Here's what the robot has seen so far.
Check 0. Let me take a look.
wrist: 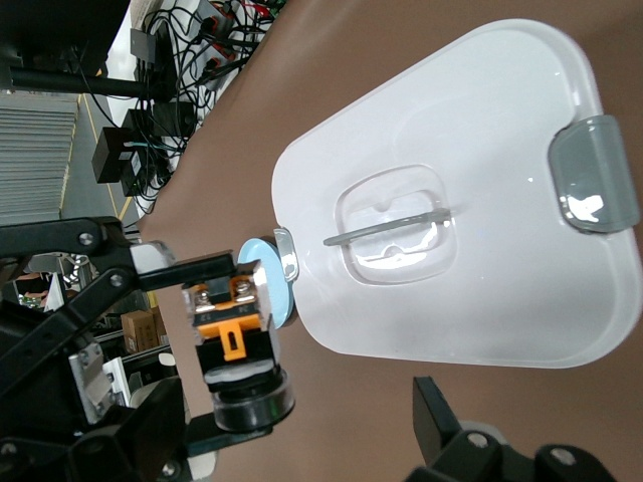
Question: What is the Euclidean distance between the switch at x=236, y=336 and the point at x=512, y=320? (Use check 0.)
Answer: approximately 19.9 cm

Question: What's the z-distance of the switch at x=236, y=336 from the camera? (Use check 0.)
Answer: approximately 17.2 cm

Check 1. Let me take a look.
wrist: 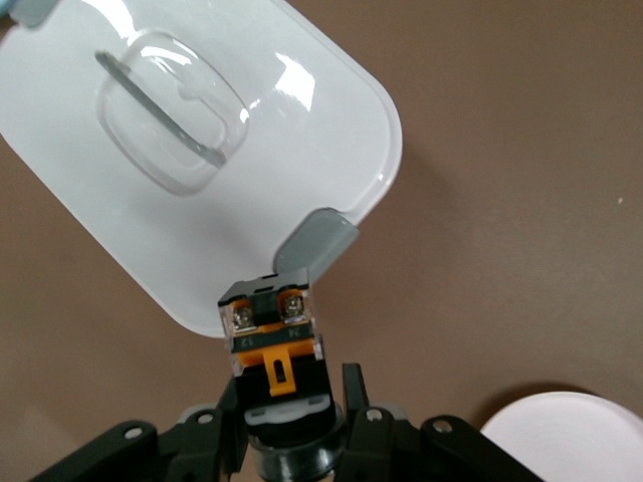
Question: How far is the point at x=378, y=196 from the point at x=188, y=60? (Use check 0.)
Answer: approximately 72.2 cm

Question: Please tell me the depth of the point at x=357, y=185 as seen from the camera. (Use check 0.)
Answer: approximately 36.1 cm

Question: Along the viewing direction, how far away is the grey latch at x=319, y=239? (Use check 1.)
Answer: approximately 27.3 cm

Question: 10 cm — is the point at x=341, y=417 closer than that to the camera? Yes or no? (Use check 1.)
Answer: no

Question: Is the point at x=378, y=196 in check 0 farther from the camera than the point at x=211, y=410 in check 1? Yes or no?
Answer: yes

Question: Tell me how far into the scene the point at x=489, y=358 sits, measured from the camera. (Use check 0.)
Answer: approximately 29.0 cm

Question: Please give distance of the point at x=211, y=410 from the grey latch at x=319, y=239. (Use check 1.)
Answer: approximately 16.6 cm

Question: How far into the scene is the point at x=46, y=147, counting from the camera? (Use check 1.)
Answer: approximately 32.5 cm

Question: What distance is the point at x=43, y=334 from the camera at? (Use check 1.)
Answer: approximately 50.4 cm

